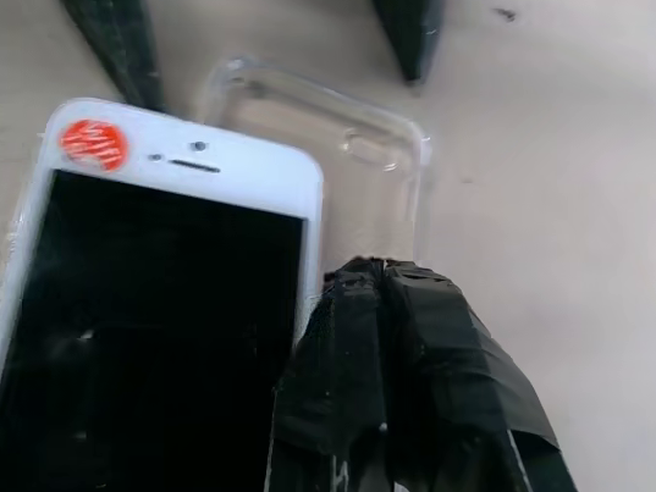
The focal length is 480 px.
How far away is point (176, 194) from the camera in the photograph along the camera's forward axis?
3.79 inches

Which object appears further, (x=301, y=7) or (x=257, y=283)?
(x=301, y=7)

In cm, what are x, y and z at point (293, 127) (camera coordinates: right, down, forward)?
(-0.9, -3.0, 12.3)

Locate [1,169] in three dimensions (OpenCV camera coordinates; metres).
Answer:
(-0.067, -0.016, 0.099)

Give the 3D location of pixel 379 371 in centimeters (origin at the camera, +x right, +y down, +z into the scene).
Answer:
(0.6, 1.6, 6.0)

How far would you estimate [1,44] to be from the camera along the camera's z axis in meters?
0.101

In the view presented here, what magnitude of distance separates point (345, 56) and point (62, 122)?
7.5 centimetres

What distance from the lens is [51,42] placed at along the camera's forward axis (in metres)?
0.104

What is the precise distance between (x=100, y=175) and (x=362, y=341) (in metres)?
0.061

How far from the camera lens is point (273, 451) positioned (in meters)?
0.056

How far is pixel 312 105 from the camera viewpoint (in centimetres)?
12.6

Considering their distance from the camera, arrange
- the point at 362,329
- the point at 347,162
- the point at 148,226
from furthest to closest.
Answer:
the point at 347,162 → the point at 148,226 → the point at 362,329

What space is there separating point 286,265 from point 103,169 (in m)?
0.040

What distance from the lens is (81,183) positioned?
3.54 inches

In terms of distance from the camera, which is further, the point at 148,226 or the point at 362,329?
the point at 148,226

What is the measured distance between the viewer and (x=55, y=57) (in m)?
0.104

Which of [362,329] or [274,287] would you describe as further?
[274,287]

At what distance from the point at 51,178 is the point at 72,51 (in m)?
0.036

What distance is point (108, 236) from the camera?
0.296 feet

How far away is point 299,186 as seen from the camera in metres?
0.106

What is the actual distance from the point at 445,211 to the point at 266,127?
0.054 metres

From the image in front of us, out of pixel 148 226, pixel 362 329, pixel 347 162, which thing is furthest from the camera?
pixel 347 162
